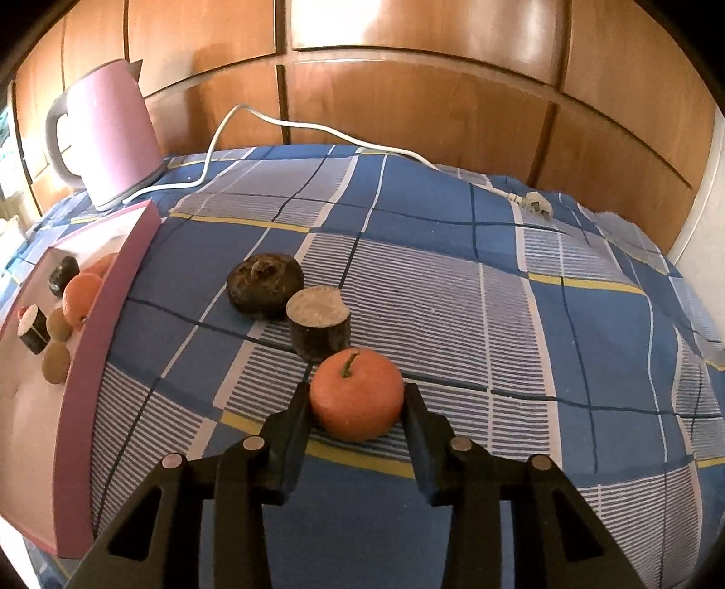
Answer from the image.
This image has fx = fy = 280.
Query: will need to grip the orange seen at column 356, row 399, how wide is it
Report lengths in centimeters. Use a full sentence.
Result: The width across the orange seen at column 356, row 399 works out to 3.5 cm.
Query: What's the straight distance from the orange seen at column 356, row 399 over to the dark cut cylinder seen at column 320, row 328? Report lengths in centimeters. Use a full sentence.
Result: The 3D distance between the orange seen at column 356, row 399 and the dark cut cylinder seen at column 320, row 328 comes to 4.1 cm.
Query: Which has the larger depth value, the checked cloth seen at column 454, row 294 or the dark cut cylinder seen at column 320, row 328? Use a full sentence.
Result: Of the checked cloth seen at column 454, row 294 and the dark cut cylinder seen at column 320, row 328, the one sitting further away is the checked cloth.
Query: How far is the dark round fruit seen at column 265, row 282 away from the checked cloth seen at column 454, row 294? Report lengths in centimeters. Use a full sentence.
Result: The actual distance between the dark round fruit seen at column 265, row 282 and the checked cloth seen at column 454, row 294 is close to 11.5 cm.
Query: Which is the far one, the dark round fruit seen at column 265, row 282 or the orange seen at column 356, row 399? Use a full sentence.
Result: Between the dark round fruit seen at column 265, row 282 and the orange seen at column 356, row 399, the object deeper in the scene is the dark round fruit.
